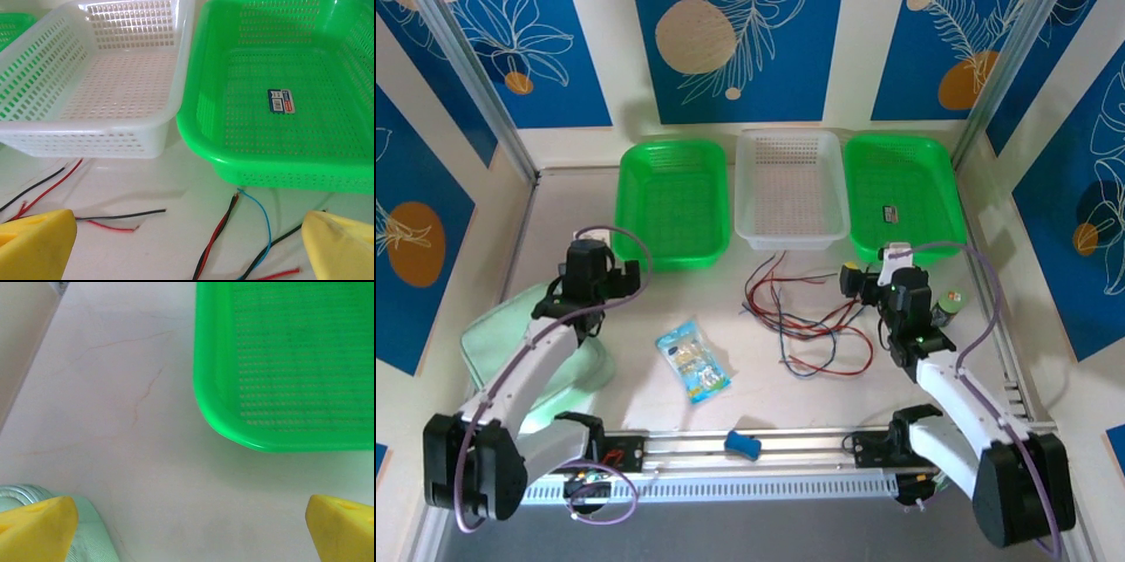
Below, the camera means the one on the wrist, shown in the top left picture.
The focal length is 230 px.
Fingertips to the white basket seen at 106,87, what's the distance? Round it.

Right now, the white basket seen at 106,87 is 37 centimeters from the gripper tips.

